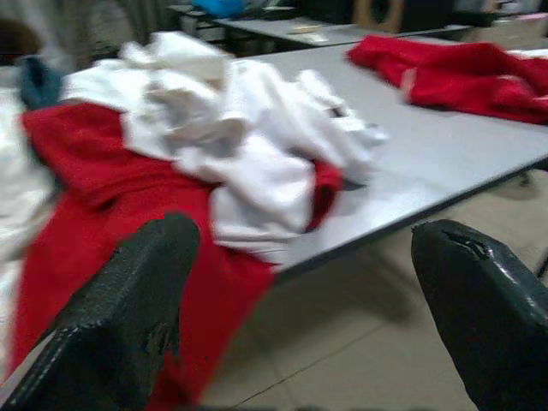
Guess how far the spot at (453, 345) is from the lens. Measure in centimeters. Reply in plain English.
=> The depth is 7.9 cm.
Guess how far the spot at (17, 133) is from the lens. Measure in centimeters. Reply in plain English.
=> The depth is 30.2 cm.
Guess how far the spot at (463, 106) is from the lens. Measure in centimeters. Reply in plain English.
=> The depth is 53.2 cm.
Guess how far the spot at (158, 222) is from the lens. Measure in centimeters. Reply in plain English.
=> The depth is 8.7 cm.
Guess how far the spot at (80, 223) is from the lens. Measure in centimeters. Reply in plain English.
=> The depth is 23.7 cm.
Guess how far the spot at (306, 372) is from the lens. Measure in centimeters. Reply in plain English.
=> The depth is 91.1 cm.
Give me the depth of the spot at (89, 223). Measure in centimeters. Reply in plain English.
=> Looks like 23.6 cm.
